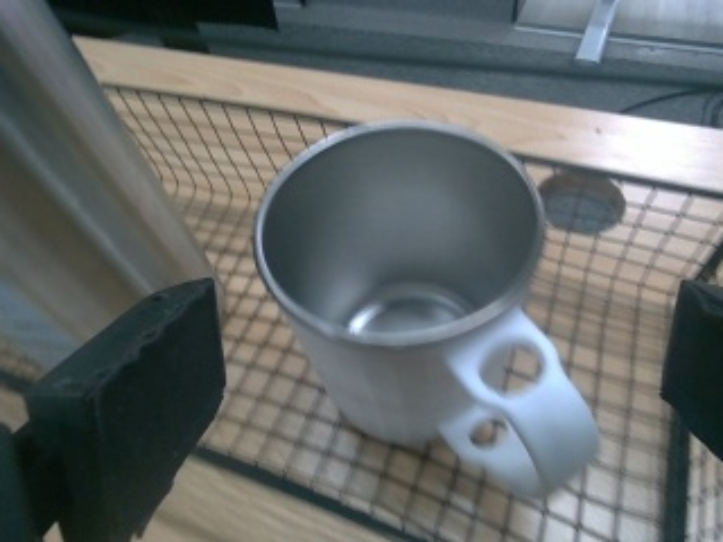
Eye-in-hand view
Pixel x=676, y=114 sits 48 inches from the camera.
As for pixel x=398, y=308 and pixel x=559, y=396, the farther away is pixel x=398, y=308.
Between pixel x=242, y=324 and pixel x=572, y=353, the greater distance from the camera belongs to pixel x=242, y=324.
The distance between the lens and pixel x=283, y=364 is 9 inches.
